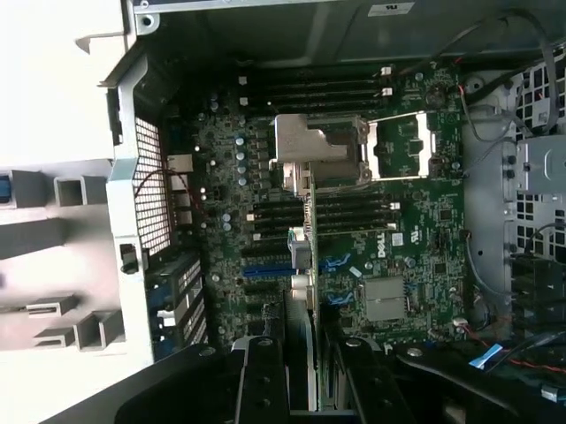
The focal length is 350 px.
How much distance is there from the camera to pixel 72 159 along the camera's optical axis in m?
0.377

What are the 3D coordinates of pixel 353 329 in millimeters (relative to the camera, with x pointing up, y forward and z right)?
(-124, 381, 78)

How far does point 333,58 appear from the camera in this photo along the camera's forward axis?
344mm

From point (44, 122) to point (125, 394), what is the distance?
397 mm

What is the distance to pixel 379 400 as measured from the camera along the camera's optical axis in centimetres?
7.6

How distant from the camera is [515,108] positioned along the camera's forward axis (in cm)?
34.3

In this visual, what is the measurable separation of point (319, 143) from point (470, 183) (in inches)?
12.78

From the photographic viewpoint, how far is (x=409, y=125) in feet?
1.194

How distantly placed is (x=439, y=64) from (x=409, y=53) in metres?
0.041

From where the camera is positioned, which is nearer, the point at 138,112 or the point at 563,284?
the point at 138,112

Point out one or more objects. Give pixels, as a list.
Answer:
- gpu [309, 264]

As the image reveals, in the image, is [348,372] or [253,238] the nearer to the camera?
[348,372]

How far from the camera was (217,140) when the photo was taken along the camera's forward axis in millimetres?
362

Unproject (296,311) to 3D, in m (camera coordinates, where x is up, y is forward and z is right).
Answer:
(-0.039, 0.143, 0.006)

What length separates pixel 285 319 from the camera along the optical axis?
0.448 feet

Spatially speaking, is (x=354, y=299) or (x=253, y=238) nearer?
(x=253, y=238)

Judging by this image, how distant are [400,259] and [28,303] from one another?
41.5cm

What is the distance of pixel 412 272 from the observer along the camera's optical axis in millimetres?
378
